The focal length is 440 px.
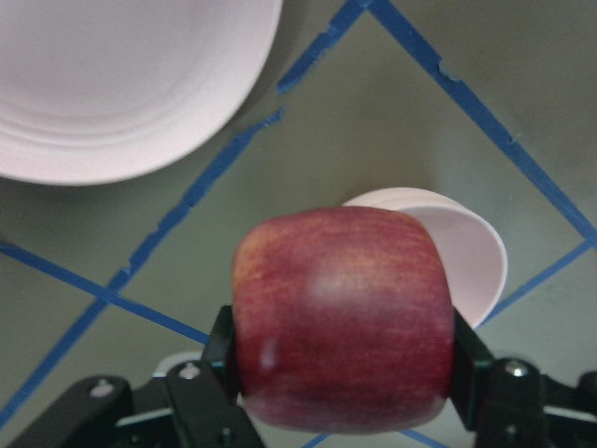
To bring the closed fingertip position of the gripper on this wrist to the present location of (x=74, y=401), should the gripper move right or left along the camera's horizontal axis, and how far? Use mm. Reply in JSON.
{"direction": "left", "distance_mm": 63}

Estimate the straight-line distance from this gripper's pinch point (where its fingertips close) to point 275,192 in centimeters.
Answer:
11.9

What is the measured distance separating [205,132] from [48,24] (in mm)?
83

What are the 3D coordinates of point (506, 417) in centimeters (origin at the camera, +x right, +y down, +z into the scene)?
(3.7, 3.6, 8.1)

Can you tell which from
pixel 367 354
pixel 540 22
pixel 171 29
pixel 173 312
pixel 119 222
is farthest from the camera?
pixel 173 312

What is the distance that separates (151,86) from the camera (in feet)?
0.702

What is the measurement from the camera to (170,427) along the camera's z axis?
8.0 centimetres

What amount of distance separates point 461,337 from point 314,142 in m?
0.148

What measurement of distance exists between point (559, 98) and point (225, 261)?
0.222 meters

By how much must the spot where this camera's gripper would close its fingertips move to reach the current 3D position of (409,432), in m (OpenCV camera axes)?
(0.088, 0.162, 0.256)

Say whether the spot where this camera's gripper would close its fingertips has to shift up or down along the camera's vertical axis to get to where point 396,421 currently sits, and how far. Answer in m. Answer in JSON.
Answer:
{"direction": "down", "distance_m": 0.020}

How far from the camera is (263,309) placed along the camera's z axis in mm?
129

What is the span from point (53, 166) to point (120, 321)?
0.130 metres

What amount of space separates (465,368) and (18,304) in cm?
28.1

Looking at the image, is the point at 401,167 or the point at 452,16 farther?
the point at 401,167

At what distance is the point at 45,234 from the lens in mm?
256

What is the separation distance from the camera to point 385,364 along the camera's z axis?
0.123 meters

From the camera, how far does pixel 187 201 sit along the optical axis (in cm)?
25.6

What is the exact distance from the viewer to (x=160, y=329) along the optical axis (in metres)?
0.307

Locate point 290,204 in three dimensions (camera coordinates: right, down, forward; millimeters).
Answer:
(-9, -11, 266)

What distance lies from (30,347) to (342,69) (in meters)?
0.279

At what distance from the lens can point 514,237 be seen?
301mm

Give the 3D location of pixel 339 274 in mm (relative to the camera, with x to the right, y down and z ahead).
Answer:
(10, 15, 126)

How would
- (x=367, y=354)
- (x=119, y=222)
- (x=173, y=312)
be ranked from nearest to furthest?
(x=367, y=354)
(x=119, y=222)
(x=173, y=312)

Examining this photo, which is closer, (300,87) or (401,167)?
(300,87)

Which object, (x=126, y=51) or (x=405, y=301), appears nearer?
(x=405, y=301)

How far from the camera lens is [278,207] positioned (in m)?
0.266
